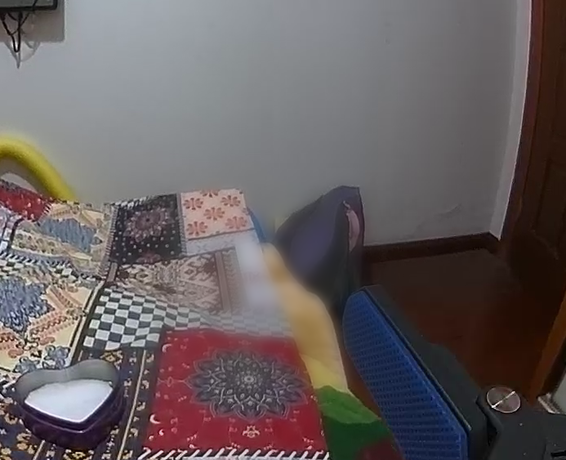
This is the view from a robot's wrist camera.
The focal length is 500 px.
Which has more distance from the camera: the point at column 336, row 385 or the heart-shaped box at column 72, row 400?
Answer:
the point at column 336, row 385
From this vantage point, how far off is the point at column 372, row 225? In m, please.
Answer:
roughly 2.05 m
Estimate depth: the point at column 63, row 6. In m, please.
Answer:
roughly 1.35 m
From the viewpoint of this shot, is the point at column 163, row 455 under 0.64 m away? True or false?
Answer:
true
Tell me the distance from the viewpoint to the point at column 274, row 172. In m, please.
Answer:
roughly 1.81 m
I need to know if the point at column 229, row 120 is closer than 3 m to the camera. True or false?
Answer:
true
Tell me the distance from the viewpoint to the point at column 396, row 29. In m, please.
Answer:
roughly 1.75 m
